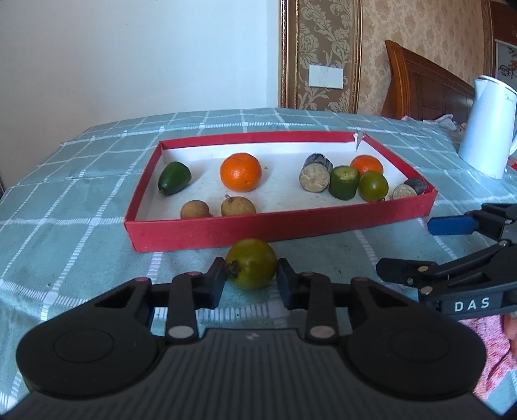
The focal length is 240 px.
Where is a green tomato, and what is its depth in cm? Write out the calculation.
Pixel: (250, 261)
Opposite edges: (251, 238), (251, 289)
Size in the image = 289 − 238 = 51 px
True size ≈ 3.2 cm
Distance = focal length × true size ÷ size in the image = 240 × 3.2 ÷ 51 = 15.1 cm
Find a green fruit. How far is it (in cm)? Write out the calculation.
Pixel: (176, 175)
Opposite edges: (162, 171), (184, 188)
Size in the image = √((184 − 162)² + (188 − 171)²) = 28 px
True size ≈ 3.0 cm
Distance = focal length × true size ÷ size in the image = 240 × 3.0 ÷ 28 = 25.7 cm
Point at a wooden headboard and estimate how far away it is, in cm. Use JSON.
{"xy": [422, 91], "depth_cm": 96.3}
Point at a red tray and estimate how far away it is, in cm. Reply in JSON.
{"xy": [290, 212], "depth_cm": 17.6}
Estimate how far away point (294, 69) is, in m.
0.761
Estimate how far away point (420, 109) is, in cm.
99.9
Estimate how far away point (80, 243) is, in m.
0.186
